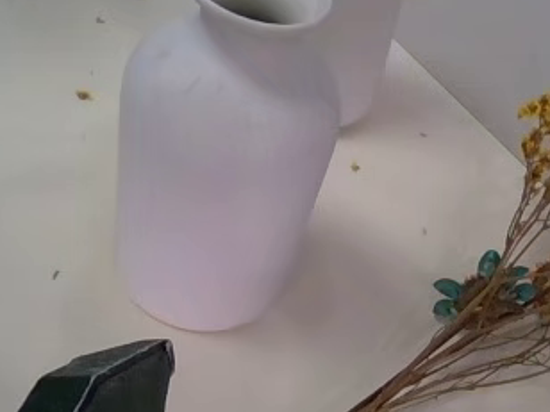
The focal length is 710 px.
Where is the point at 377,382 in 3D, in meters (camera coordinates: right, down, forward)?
(0.045, 0.077, 0.300)

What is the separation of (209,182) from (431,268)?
0.159 meters

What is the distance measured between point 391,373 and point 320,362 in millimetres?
32

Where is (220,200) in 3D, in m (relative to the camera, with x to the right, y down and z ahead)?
(-0.018, -0.001, 0.242)

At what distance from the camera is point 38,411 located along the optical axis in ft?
0.238

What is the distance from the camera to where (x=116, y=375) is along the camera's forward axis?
8.3cm

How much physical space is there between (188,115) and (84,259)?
0.382 feet

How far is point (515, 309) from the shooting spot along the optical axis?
308 millimetres

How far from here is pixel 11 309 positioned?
0.290 m

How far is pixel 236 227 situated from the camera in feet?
0.822

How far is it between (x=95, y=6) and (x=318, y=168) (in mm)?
255

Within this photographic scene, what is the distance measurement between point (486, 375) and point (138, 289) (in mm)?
157

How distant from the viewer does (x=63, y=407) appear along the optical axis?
7.2 cm

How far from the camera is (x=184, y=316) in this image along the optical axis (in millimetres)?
287

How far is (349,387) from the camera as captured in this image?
0.976 ft

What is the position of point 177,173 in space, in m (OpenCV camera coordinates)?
(-0.031, -0.010, 0.238)

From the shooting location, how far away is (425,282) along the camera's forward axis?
34.7 cm
